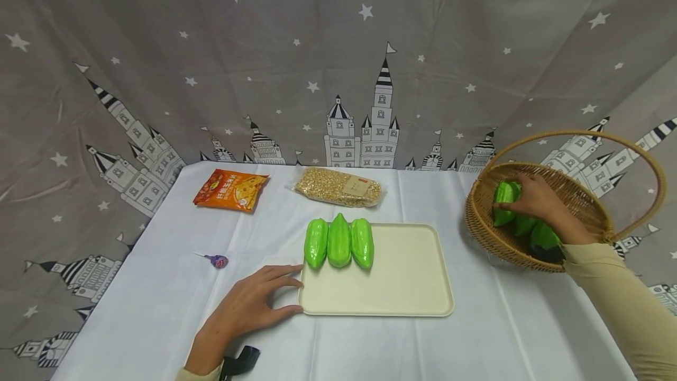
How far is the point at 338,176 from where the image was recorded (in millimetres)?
659

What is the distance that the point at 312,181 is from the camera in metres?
0.651

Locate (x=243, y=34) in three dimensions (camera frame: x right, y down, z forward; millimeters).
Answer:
(-189, -310, 456)

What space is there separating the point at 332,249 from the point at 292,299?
0.127 metres

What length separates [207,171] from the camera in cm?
69.9

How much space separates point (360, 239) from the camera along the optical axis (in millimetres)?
531

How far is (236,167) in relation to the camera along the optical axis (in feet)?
2.341

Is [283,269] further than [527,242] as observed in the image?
No

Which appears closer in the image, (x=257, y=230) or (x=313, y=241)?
(x=313, y=241)

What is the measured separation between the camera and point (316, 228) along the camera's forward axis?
54.0cm

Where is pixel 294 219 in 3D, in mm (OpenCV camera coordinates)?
(-132, 77, 605)

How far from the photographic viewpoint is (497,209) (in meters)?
0.591

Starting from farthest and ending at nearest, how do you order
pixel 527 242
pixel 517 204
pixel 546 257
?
pixel 527 242 → pixel 517 204 → pixel 546 257

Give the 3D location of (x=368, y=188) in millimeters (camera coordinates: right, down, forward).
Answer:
(48, -7, 644)

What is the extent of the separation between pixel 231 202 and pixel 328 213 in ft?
0.758

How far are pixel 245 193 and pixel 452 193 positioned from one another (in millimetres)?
531

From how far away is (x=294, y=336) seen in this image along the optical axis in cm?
45.1

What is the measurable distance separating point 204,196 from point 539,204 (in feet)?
2.371

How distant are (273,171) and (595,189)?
76.5 cm

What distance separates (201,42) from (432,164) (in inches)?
23.57

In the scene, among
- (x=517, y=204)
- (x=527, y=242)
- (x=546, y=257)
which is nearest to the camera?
(x=546, y=257)

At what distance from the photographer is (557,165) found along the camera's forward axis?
668 mm

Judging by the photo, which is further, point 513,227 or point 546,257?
point 513,227
